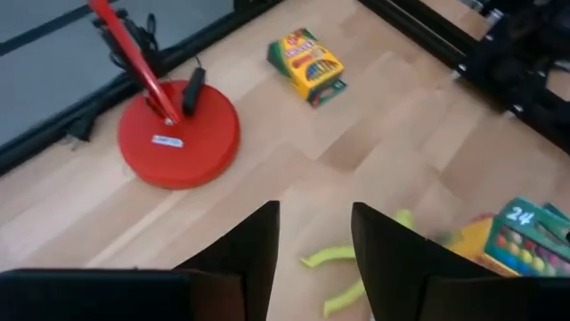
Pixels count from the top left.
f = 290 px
[request] How far forward, along the gripper's axis, is the yellow-green crayon box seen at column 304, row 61 from the tips of the jaws?
[reply] 0.352m.
[request] Is the gripper's aim off the yellow-green crayon box by no more than 0.031m?
[reply] Nope.
